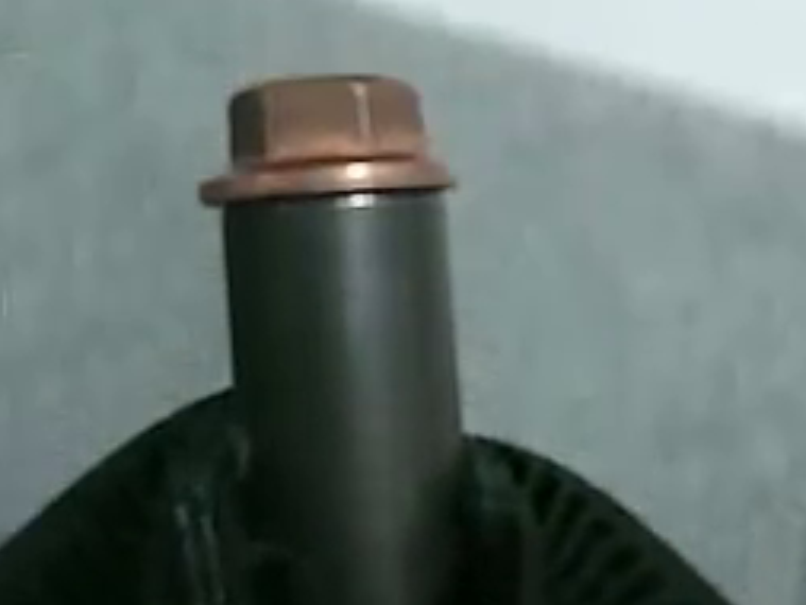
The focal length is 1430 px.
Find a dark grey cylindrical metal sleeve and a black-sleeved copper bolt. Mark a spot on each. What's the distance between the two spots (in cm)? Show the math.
Dark grey cylindrical metal sleeve: pixel (339, 278), depth ≈ 10.8 cm
Black-sleeved copper bolt: pixel (329, 189), depth ≈ 10.8 cm
Difference across the image ≈ 0.7 cm
Depth difference = 10.8 - 10.8 = 0.0 cm
Straight-line distance = √(difference across the image² + depth difference²) = √(0.7² + 0.0²) = 0.7 cm
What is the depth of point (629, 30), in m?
0.472
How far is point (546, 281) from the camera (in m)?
0.368
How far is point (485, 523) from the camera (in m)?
0.111
